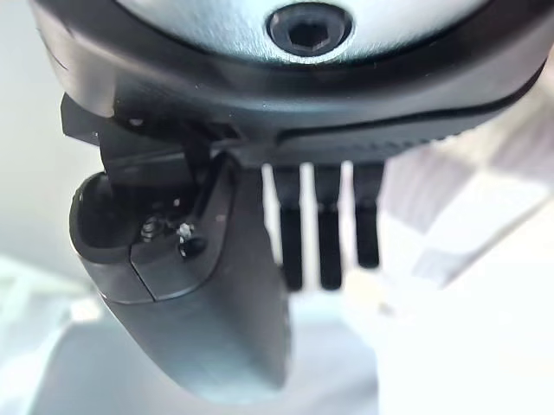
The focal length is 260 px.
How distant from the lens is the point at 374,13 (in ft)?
0.14

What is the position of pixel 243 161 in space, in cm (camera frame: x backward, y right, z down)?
(-7.2, -1.1, -1.4)

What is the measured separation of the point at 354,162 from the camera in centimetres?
7.6

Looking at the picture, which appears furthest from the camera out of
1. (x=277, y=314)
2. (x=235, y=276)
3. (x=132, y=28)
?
(x=277, y=314)

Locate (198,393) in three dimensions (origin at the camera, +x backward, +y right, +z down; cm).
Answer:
(-8.5, -2.7, 6.0)

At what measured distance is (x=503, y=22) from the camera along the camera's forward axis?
0.04m

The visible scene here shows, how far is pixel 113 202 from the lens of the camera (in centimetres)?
6.0

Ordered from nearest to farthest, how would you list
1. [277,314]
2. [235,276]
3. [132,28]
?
[132,28] → [235,276] → [277,314]

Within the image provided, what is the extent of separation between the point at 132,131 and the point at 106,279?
3.2cm

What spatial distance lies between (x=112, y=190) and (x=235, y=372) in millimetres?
60

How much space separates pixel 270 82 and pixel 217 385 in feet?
0.28

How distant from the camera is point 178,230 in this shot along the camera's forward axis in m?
0.05

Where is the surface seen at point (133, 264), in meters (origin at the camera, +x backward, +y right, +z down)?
(-0.052, -0.030, 0.011)

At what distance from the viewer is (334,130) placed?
0.06 meters

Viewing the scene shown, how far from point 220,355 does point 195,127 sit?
60 millimetres

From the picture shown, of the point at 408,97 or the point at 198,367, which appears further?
the point at 198,367

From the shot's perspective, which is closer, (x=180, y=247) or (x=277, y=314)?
(x=180, y=247)

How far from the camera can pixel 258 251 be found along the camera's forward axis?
0.08 m

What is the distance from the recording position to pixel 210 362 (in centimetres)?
7.3

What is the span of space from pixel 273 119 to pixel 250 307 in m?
0.05

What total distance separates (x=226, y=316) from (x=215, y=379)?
0.092 ft

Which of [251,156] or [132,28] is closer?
[132,28]

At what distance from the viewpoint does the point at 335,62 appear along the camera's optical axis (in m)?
0.05
